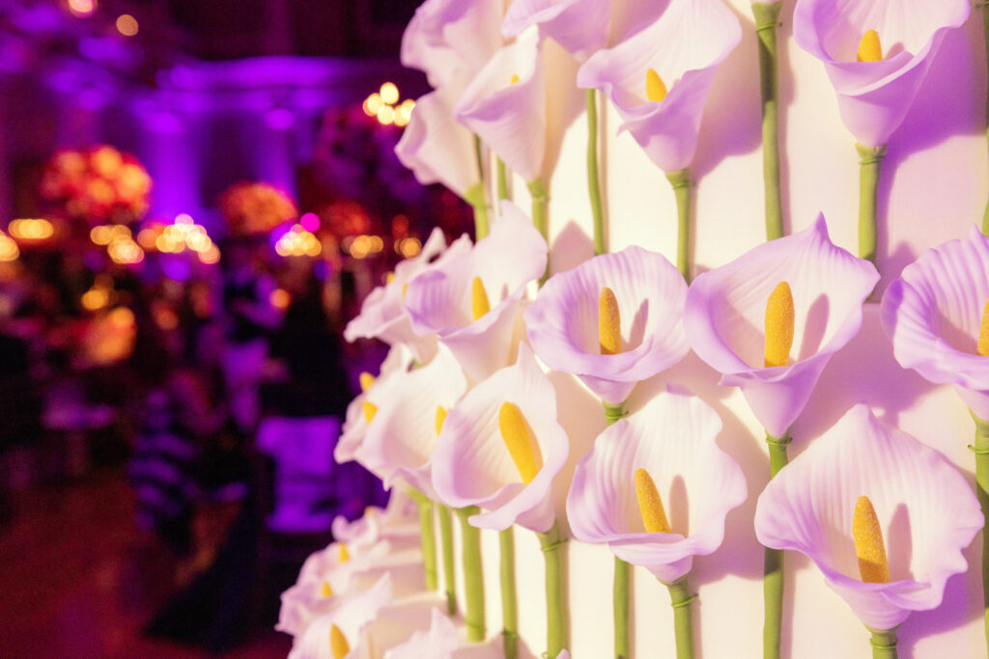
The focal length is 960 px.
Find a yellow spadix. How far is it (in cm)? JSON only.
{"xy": [778, 326], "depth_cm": 31.9}
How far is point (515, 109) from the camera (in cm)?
39.0
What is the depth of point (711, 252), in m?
0.364
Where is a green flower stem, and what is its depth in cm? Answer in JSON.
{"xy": [593, 174], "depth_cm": 39.2}
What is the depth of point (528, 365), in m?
0.370
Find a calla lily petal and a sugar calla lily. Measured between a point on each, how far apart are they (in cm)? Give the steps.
Calla lily petal: pixel (745, 313), depth ≈ 33.5 cm
Sugar calla lily: pixel (900, 511), depth ≈ 32.1 cm
Difference across the image ≈ 8.3 cm
Depth difference = 33.5 − 32.1 = 1.4 cm
Total distance = √(difference across the image² + depth difference²) = √(8.3² + 1.4²) = 8.4 cm
